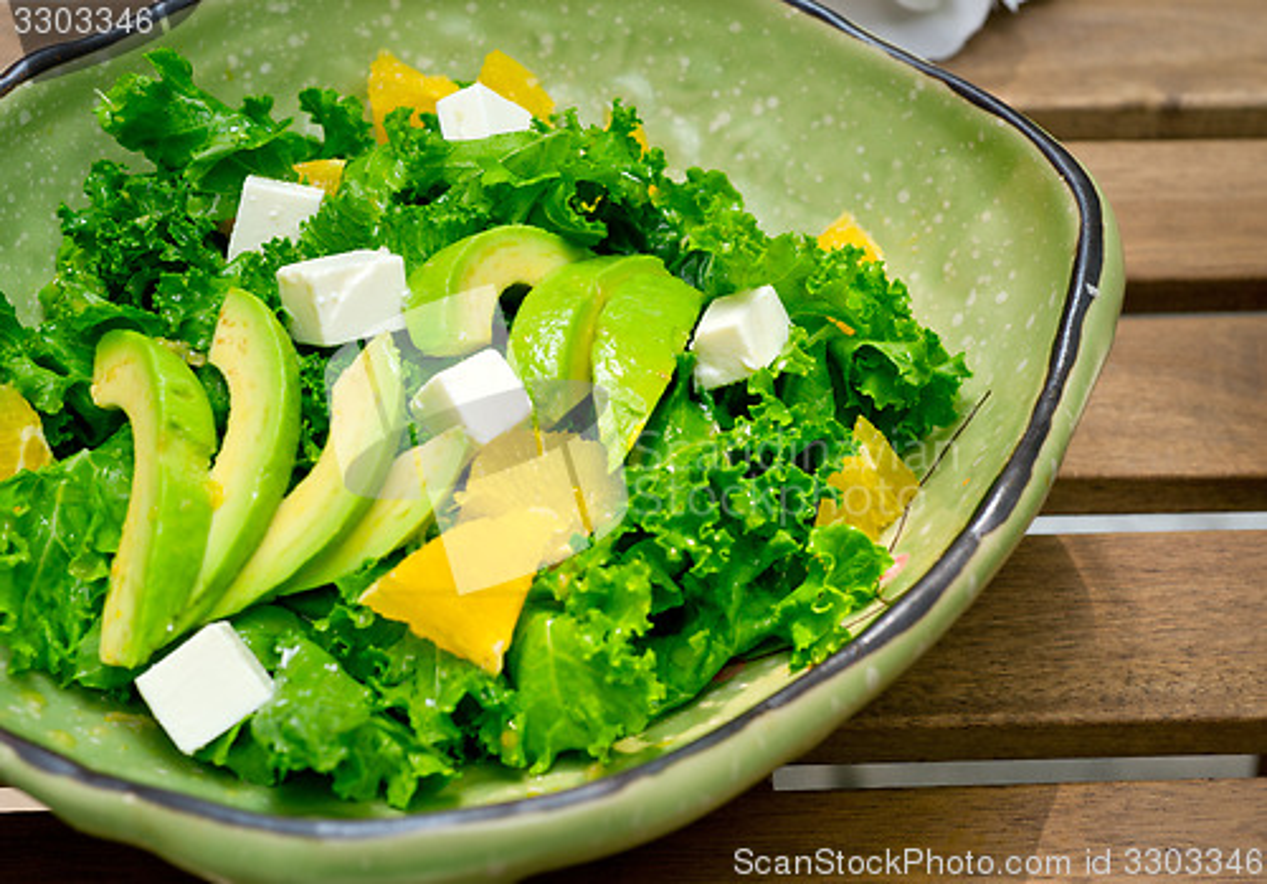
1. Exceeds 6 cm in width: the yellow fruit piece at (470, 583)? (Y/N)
N
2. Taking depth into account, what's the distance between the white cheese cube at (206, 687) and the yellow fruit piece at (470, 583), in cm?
6.2 cm
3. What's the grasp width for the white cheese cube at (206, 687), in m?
0.021 m
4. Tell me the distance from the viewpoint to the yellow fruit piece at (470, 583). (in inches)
16.3 in
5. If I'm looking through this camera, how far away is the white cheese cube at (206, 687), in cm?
40.1 cm
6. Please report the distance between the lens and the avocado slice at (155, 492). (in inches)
16.4 in
